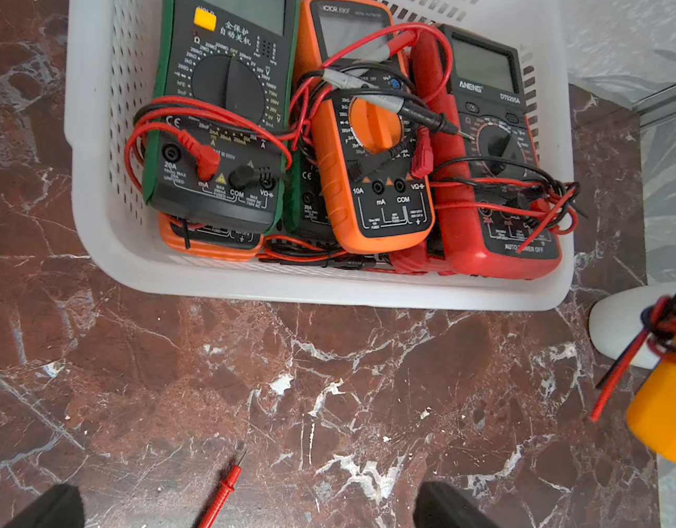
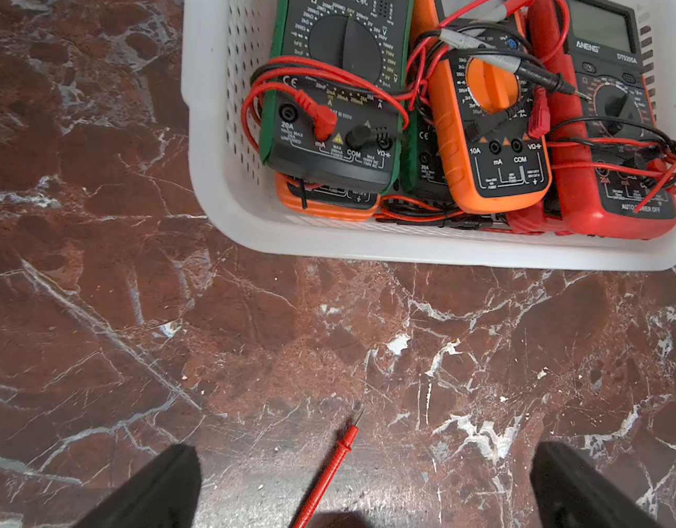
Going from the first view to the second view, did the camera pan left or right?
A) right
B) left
B
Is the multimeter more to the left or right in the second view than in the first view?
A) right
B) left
A
